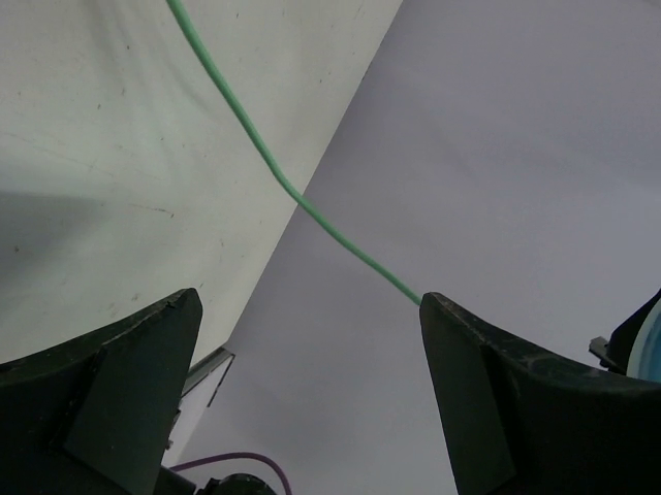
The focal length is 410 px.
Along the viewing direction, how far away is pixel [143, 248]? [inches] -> 7.8 inches
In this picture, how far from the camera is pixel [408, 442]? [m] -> 0.614 metres
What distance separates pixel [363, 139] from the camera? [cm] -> 60.2 centimetres
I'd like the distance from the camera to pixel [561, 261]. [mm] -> 596 millimetres
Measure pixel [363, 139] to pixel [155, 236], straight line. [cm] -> 45.3 centimetres
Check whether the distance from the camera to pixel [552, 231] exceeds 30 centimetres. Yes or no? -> Yes
